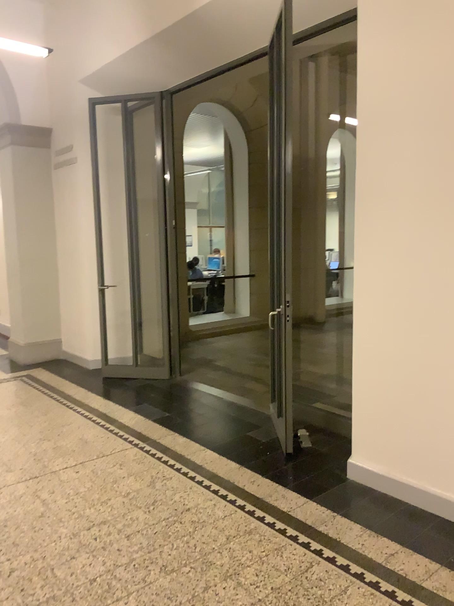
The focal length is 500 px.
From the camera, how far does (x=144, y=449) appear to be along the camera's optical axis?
371 centimetres

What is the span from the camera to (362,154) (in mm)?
3025

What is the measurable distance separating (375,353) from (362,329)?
0.55ft

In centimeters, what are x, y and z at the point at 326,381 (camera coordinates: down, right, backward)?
(80, 94, -473)

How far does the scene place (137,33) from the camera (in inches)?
186

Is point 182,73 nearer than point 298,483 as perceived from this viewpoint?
No

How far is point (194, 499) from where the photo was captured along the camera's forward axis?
2.98 meters

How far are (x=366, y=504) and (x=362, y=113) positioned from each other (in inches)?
90.1

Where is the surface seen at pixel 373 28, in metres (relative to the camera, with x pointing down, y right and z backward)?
(-1.54, 0.85, -2.90)

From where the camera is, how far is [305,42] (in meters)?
4.09

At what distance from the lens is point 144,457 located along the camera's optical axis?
3586mm

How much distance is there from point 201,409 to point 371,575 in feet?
8.06

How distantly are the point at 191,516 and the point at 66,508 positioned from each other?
736 millimetres

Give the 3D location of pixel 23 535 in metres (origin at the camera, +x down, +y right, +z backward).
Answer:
(1.25, -1.07, -2.65)

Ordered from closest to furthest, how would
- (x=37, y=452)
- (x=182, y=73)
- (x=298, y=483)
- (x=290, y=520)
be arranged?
(x=290, y=520), (x=298, y=483), (x=37, y=452), (x=182, y=73)

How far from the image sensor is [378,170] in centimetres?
294

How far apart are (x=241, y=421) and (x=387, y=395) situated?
1542 mm

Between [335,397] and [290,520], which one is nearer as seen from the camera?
[290,520]

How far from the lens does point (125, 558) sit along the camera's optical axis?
2436mm

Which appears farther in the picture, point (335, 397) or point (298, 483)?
point (335, 397)

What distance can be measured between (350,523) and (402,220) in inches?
66.3

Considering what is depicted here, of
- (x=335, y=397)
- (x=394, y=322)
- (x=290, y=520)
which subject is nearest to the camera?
(x=290, y=520)

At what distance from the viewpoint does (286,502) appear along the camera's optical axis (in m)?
2.93
